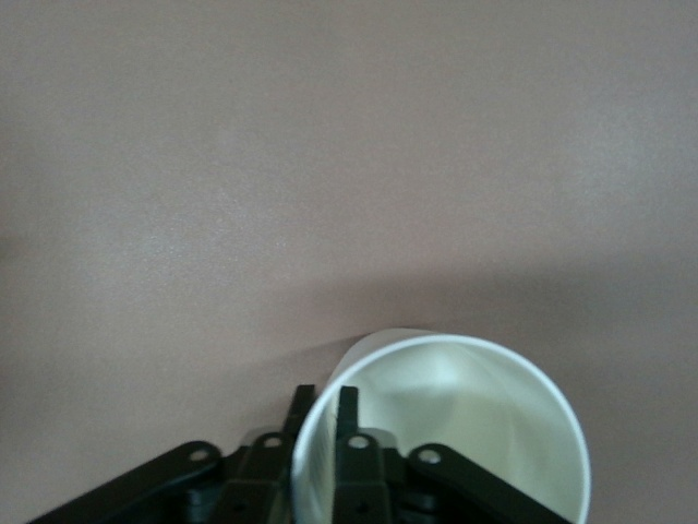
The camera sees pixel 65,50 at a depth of 19.1 cm.
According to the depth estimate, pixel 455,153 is 19.1 cm from the camera.
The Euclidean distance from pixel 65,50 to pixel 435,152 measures 17.4 cm.
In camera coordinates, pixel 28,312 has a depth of 19.1 cm.
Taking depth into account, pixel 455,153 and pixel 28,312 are 20.7 cm apart.
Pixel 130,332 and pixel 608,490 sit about 22.8 cm from each other.
